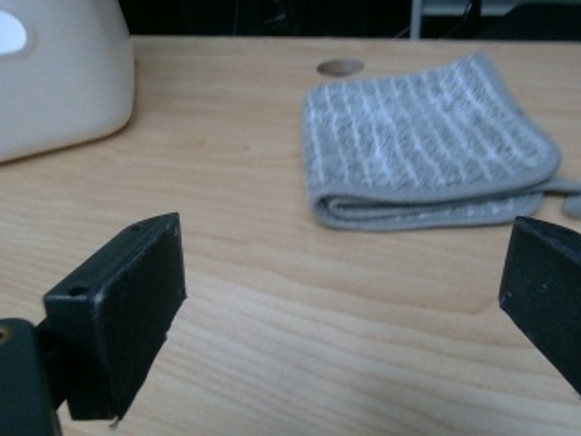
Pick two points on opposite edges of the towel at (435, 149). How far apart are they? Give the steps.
Real size: about 15.0 cm
Edge pixels: (305, 174), (541, 129)
Size in pixels = sqrt((541 - 305)^2 + (174 - 129)^2) = 240 px
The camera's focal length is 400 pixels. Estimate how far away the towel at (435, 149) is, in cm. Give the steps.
Depth = focal length * real size / size in pixels = 400 * 15.0 / 240 = 25.0 cm
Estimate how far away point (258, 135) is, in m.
0.323
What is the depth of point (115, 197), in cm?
27.9
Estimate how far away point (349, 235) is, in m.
0.225
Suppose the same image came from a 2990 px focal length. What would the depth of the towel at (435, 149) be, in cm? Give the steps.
Depth = focal length * real size / size in pixels = 2990 * 15.0 / 240 = 186.9 cm
